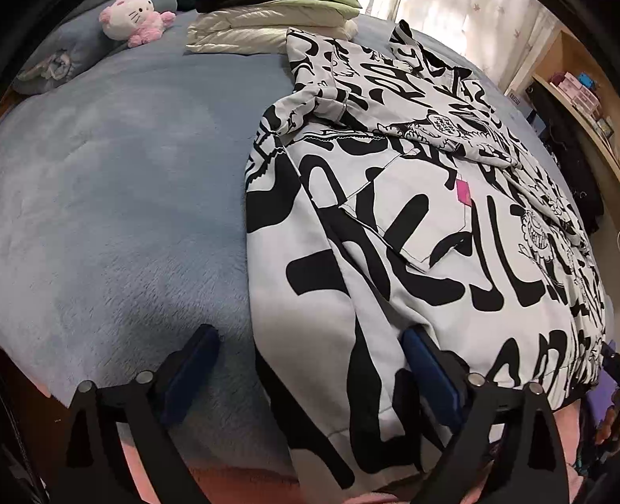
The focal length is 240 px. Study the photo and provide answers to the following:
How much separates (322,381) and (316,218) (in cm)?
7.3

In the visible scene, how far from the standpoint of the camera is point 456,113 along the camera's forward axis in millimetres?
278

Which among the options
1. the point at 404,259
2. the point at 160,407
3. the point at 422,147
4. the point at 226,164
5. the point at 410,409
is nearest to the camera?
the point at 160,407

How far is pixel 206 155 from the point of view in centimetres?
16.5

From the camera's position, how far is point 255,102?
0.21 metres

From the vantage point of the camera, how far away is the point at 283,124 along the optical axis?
160mm

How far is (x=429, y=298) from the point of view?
108mm

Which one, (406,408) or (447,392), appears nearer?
(447,392)

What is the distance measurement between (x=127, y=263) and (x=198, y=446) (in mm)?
108

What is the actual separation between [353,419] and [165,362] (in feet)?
0.26

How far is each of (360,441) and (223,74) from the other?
376 millimetres

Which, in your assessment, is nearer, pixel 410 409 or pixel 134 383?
pixel 134 383

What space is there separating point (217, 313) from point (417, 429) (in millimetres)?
113

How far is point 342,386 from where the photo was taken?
8.6 cm

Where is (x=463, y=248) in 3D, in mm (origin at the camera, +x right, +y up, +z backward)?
(110, 4, -148)

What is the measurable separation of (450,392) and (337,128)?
0.729ft

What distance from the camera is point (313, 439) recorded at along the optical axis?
78 millimetres

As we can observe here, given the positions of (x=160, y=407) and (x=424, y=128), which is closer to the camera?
(x=160, y=407)

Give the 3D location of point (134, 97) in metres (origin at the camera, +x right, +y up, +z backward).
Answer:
(-0.220, 0.199, -0.198)

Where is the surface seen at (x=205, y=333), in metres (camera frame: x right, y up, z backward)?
(-0.046, -0.035, -0.095)

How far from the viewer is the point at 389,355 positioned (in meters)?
0.10

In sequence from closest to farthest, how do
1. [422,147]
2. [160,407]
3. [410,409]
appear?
[160,407]
[410,409]
[422,147]

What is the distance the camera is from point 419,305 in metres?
0.10
